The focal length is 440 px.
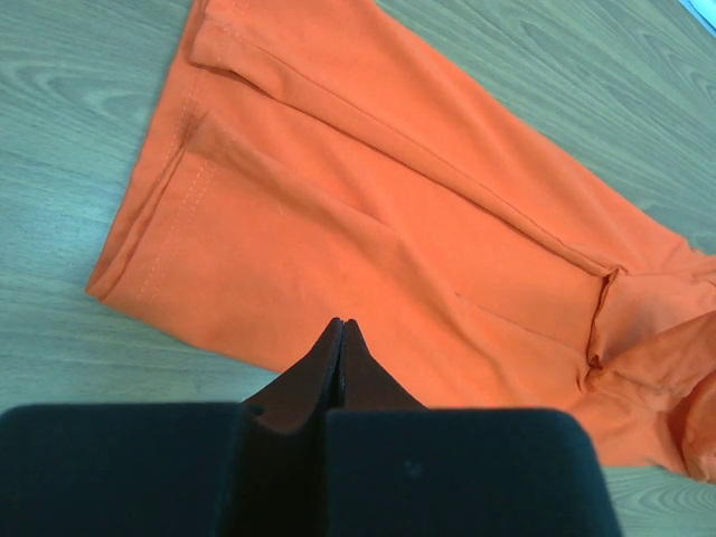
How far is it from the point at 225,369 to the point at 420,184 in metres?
0.169

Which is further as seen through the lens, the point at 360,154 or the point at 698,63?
the point at 698,63

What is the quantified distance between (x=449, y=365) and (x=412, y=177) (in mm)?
129

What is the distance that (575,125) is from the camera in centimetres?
37.5

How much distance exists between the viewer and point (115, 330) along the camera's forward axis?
210 millimetres

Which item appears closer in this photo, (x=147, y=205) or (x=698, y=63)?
(x=147, y=205)

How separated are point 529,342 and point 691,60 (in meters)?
0.386

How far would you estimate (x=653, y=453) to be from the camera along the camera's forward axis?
41.3cm

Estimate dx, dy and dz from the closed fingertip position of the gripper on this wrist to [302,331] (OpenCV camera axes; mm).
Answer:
(-28, 16, 102)

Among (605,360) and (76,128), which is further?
(605,360)

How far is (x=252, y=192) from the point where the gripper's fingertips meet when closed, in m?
0.118

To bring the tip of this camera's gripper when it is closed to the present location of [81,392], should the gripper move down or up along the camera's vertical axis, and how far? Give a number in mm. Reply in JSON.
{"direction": "down", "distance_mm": 39}

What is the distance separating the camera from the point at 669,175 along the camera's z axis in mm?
450

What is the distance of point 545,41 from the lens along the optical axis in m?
0.356

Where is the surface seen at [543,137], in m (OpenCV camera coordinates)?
(0.144, -0.109, 0.344)

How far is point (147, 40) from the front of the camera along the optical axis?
21.5 centimetres

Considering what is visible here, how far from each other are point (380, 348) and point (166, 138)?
0.169 meters

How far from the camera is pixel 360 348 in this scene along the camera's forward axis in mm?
114

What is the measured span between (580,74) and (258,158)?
30.9 cm

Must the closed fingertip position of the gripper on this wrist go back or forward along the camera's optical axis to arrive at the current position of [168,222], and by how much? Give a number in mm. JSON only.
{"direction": "forward", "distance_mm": 63}

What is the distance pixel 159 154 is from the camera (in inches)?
8.45

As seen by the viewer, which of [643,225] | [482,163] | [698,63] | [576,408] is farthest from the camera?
[698,63]

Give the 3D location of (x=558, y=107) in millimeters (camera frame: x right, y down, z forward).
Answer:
(166, -140, 364)

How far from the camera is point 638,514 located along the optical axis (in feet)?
1.405

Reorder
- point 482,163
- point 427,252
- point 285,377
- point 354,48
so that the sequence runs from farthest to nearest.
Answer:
point 482,163
point 427,252
point 354,48
point 285,377

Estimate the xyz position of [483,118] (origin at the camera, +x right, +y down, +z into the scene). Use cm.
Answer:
(8.8, -11.3, 31.5)

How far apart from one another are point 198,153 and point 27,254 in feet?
0.291
